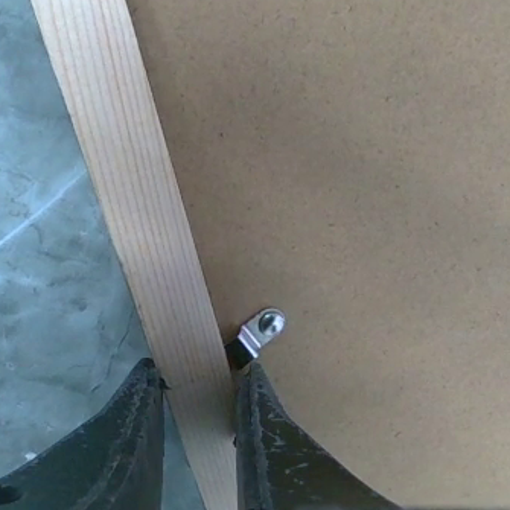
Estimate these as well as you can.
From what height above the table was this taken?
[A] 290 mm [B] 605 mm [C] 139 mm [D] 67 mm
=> [C] 139 mm
